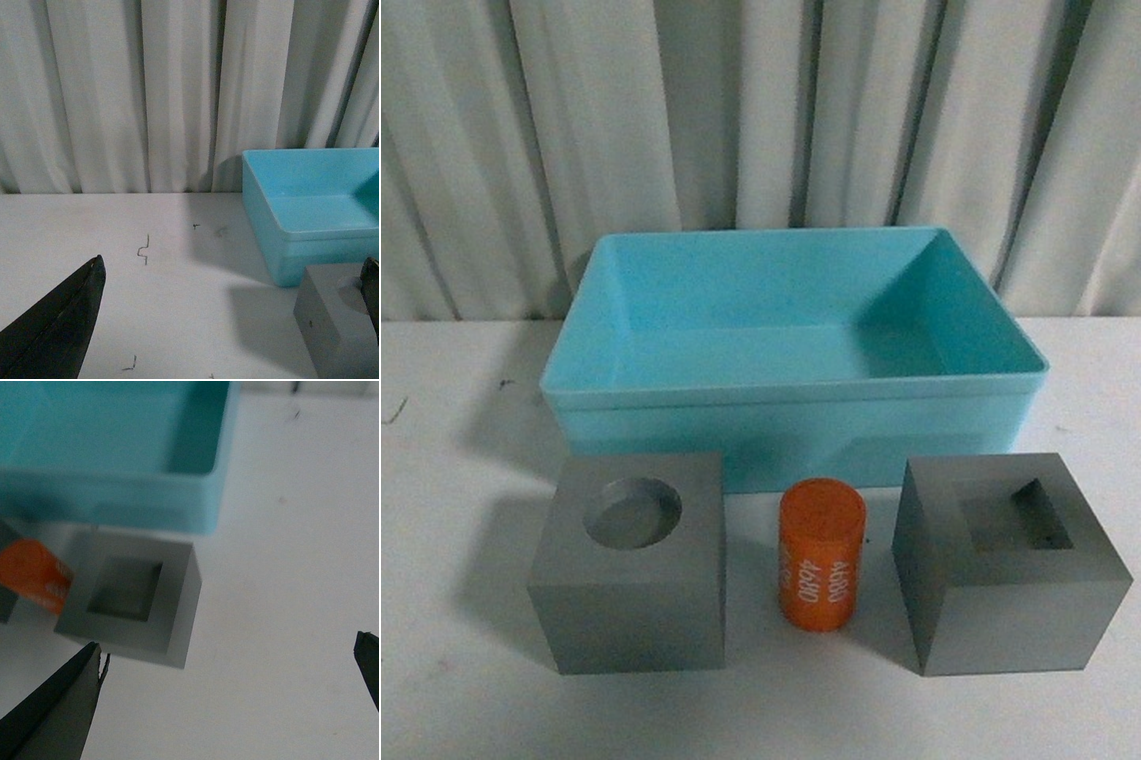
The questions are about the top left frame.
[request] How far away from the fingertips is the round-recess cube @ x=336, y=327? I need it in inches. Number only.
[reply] 9.4
